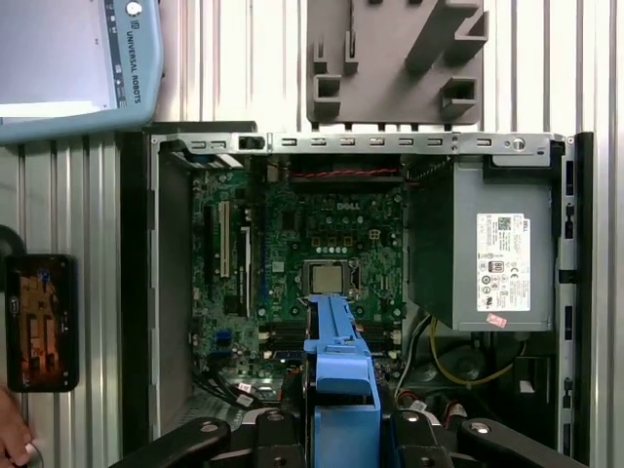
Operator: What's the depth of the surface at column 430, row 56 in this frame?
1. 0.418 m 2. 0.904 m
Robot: 1.
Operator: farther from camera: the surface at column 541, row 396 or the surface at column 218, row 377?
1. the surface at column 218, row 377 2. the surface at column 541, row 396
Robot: 1.
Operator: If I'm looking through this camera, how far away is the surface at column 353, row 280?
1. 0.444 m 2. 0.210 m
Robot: 1.
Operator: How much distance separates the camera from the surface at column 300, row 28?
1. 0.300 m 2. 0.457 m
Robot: 2.
